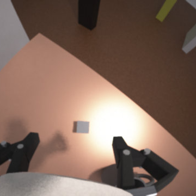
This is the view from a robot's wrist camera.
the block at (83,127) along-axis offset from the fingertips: 14.3 cm
